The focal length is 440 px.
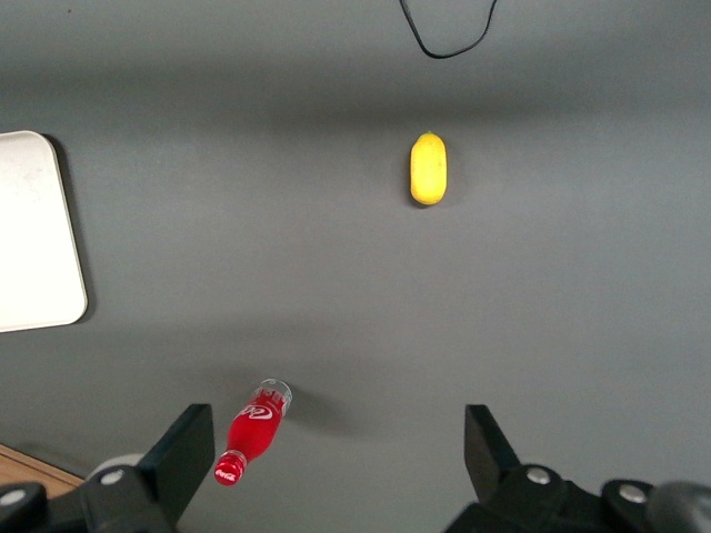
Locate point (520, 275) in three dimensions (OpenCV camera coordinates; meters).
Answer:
(0.205, 0.017, 0.573)

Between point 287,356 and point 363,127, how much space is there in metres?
0.32

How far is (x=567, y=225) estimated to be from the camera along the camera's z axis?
561 millimetres

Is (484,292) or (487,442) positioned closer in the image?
(487,442)

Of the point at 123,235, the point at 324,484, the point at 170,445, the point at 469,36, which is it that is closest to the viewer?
the point at 170,445

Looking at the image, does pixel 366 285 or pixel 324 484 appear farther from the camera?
pixel 324 484

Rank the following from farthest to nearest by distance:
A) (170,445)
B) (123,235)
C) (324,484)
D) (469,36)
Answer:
1. (324,484)
2. (123,235)
3. (469,36)
4. (170,445)

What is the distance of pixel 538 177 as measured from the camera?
554 millimetres

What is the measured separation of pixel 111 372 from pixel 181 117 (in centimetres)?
36.3

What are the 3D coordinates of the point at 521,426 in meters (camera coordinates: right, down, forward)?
(0.220, 0.227, 0.612)

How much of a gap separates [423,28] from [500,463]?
21.17 inches

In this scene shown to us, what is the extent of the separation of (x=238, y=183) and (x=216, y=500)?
0.46 m

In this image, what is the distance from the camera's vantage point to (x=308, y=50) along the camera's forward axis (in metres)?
0.54

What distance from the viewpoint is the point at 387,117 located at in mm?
550

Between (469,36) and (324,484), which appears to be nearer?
(469,36)

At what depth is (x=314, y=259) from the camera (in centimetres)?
58.0

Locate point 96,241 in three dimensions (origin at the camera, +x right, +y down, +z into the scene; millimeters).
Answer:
(-352, -29, 587)

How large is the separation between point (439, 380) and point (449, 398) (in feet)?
0.10

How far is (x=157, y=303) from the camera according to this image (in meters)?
0.60

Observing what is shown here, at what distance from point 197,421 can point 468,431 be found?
0.08 metres

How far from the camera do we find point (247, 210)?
572mm

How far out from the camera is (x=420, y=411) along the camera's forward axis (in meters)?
0.61

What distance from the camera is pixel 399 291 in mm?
582
